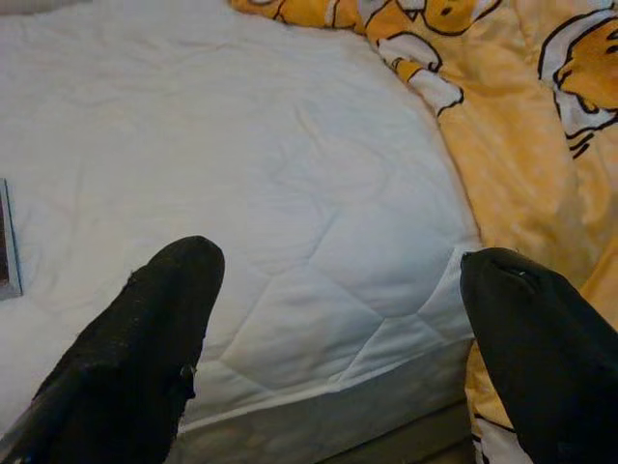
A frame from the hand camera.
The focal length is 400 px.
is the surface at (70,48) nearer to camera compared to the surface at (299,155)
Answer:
no
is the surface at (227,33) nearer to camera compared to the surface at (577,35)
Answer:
no
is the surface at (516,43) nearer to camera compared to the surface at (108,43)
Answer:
yes
